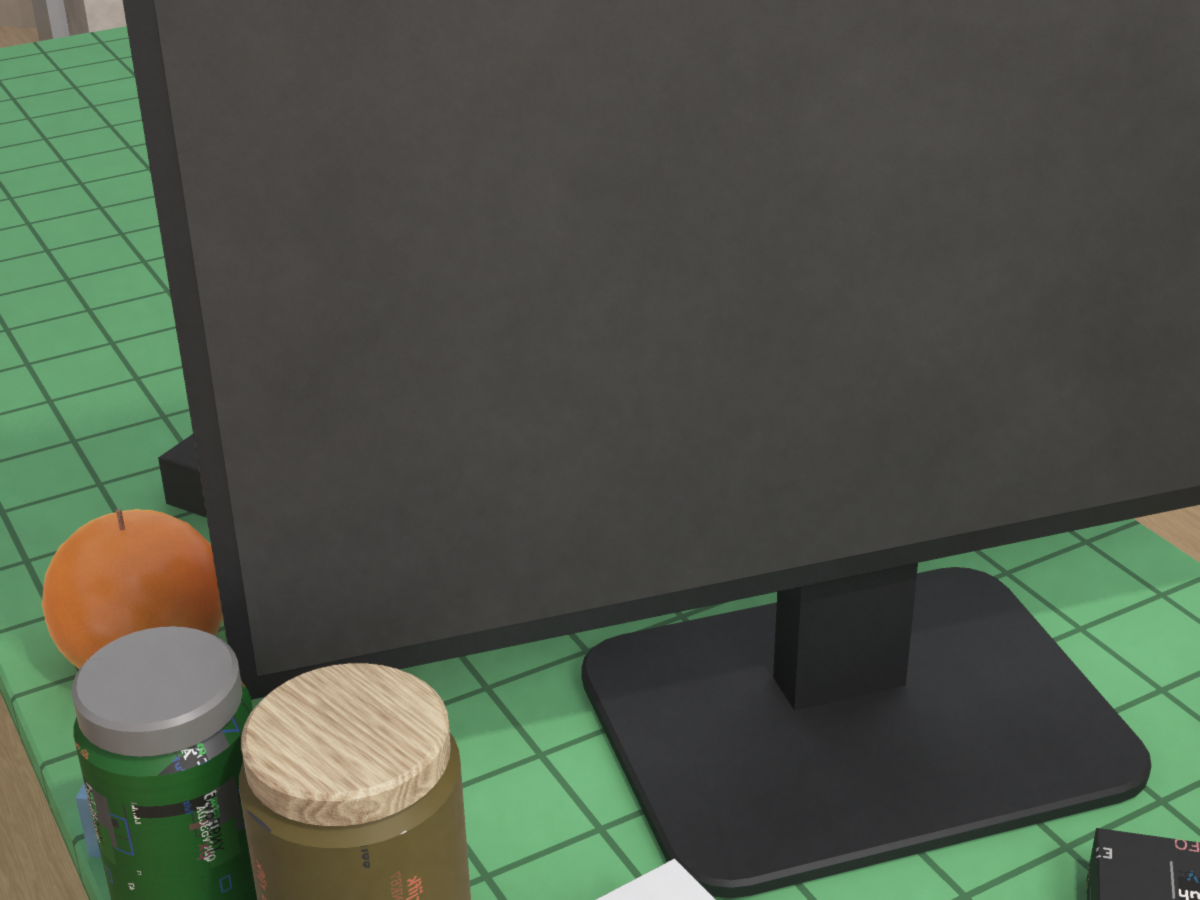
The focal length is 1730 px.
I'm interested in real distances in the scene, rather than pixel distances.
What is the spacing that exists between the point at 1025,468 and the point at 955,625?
0.12 metres

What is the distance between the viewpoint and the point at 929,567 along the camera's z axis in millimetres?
886

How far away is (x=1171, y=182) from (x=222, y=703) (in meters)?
0.41

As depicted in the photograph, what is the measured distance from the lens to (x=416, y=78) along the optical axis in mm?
565

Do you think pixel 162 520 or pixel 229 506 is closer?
pixel 229 506

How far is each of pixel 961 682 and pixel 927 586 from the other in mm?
74

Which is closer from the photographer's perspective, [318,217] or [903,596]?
[318,217]

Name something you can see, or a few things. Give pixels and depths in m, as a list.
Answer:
- monitor [694,372]: 0.657 m

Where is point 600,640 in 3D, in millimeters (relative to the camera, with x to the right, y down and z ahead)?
(0, 92, 839)

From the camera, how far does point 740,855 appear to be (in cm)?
70.3

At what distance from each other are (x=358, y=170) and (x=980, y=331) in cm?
26.2

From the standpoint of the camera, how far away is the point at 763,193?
62.6cm

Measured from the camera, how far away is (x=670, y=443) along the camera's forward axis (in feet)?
2.20

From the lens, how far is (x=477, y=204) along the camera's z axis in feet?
1.95

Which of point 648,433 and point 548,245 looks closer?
point 548,245

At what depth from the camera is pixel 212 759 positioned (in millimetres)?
610

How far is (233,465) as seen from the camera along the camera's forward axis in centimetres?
61.7

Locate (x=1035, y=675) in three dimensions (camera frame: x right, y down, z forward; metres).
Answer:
(0.200, 0.104, 0.797)
